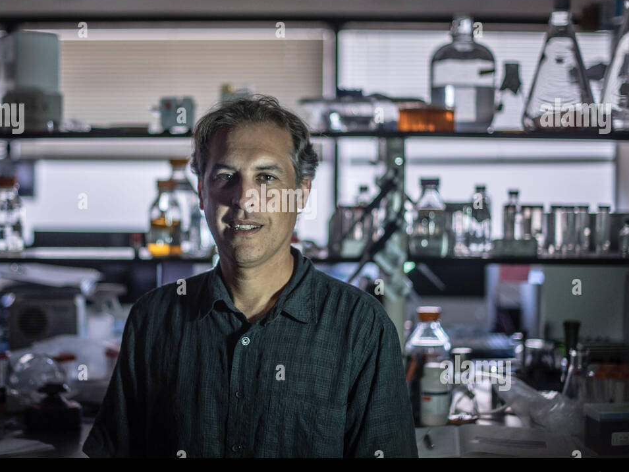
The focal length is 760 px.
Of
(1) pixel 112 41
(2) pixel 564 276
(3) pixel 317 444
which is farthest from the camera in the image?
(1) pixel 112 41

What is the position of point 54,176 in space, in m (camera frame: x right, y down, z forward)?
(-1.38, -0.32, 3.98)

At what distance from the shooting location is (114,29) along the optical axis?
3193 mm

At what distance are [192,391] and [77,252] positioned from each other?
878 millimetres

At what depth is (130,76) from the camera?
149 inches

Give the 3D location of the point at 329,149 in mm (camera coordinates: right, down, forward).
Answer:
(68, -390, 3428)

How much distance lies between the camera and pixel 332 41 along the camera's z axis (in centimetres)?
316

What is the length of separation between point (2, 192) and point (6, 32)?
121 cm

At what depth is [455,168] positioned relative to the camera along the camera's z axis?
3834 mm

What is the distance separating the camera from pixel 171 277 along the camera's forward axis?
2.20 meters

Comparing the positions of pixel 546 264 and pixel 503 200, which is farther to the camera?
pixel 503 200

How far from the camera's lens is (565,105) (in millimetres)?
2055

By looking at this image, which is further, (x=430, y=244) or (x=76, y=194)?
(x=76, y=194)

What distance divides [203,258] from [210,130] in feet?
1.88

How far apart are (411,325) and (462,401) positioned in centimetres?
59

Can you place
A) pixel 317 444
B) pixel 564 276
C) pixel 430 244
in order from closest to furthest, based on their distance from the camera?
pixel 317 444, pixel 430 244, pixel 564 276

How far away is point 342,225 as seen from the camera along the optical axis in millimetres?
2058

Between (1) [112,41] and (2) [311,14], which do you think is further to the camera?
(1) [112,41]

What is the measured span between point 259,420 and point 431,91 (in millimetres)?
1081

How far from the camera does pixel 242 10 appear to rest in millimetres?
2944

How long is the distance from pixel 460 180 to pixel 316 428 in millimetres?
2602

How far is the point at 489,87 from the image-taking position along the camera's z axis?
6.75ft

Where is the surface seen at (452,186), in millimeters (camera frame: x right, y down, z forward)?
(694, -250, 3857)
